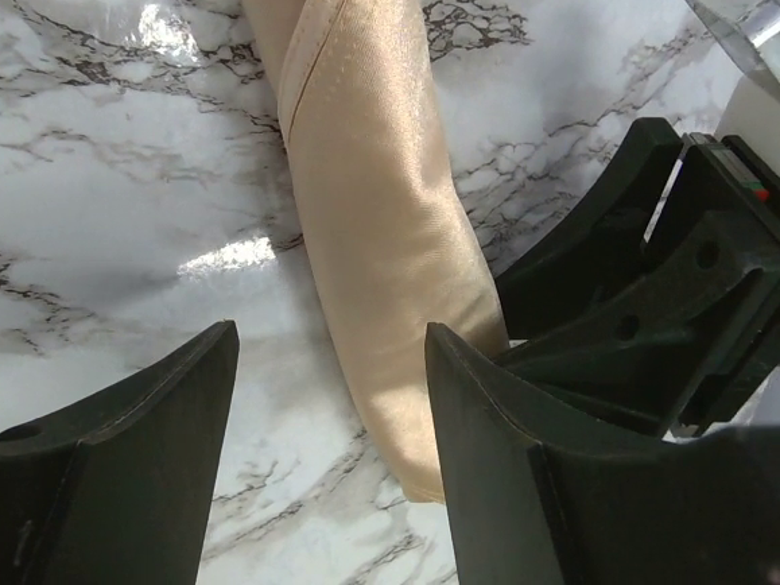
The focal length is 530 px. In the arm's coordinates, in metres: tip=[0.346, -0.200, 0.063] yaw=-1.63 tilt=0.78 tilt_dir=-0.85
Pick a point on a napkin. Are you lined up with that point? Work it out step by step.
Napkin: pixel (332, 6)
Where the gripper would land if it went straight down: (258, 284)
Offset right in the picture ~ 0.003 m
Offset up in the picture ~ 0.083 m
Picture right, in the arm's axes = (cos(yaw), sin(yaw)) = (cos(-1.63), sin(-1.63)) = (-0.059, -0.998)
Picture up, in the arm's axes = (-sin(yaw), cos(yaw)) = (0.998, -0.059)
Move = offset right * picture right + offset up * picture up = 0.003 * (-0.059, -0.998) + 0.083 * (0.998, -0.059) = (0.083, -0.008) m
Target = tip + move = (0.346, -0.200) + (0.083, -0.008) = (0.429, -0.208) m
Length of the move = sqrt(0.083**2 + (-0.008)**2) = 0.083 m
Lined up (within 0.02 m)? 0.083 >= 0.02, so no
